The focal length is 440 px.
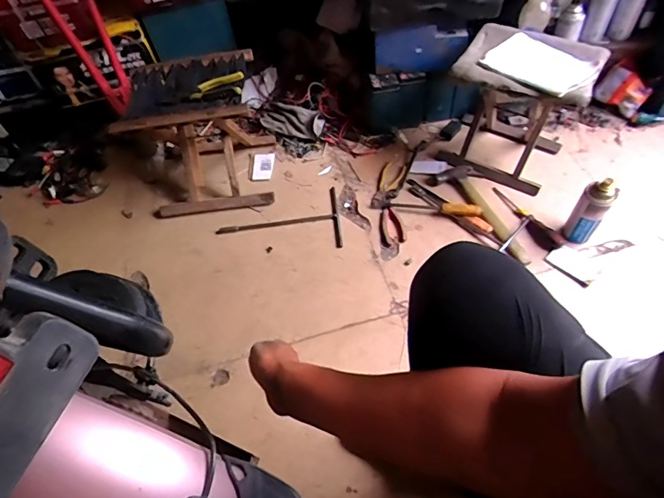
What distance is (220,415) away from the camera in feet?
2.874

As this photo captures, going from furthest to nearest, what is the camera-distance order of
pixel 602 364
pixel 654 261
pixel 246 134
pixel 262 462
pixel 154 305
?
pixel 246 134 > pixel 654 261 > pixel 262 462 > pixel 154 305 > pixel 602 364

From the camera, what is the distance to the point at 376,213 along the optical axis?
1.154 metres

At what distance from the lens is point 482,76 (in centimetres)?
100.3

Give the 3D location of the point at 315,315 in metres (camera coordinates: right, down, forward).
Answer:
(-0.036, 0.148, 0.986)

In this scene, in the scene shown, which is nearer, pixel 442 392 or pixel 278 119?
pixel 442 392

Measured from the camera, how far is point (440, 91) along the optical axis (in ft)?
4.165

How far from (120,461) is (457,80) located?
3.222 feet

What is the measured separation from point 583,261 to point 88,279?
103.0cm

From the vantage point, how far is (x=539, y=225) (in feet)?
3.619

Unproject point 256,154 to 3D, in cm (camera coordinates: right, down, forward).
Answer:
(-22.0, -27.5, 129.5)

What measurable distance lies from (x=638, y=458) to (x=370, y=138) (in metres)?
1.151

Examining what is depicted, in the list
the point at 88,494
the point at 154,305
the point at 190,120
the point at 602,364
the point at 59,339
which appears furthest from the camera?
the point at 190,120

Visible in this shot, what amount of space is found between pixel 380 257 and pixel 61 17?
0.972 metres

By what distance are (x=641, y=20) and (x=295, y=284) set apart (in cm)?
131.6

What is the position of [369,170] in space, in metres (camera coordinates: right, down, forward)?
(0.105, -0.218, 1.239)

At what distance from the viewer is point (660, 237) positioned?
43.73 inches

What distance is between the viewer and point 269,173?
1244 millimetres

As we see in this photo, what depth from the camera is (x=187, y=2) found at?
3.806 ft

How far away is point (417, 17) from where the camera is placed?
110.1 cm

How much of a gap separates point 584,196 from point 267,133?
858 mm

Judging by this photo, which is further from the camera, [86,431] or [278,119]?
[278,119]

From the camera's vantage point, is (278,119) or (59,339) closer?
(59,339)
